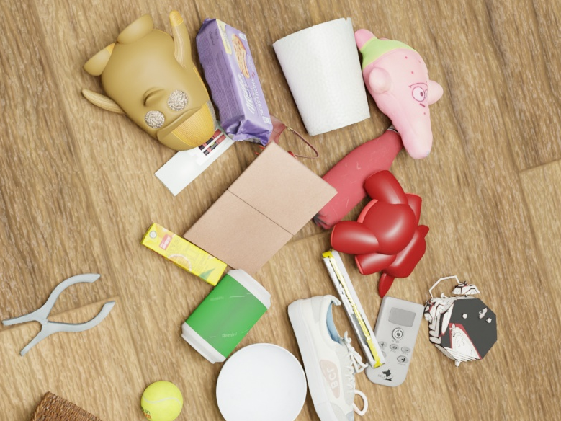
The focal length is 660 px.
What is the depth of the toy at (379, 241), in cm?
109.4
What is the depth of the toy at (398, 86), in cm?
109.3
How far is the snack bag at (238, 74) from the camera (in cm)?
104.8
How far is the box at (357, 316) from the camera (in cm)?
110.1
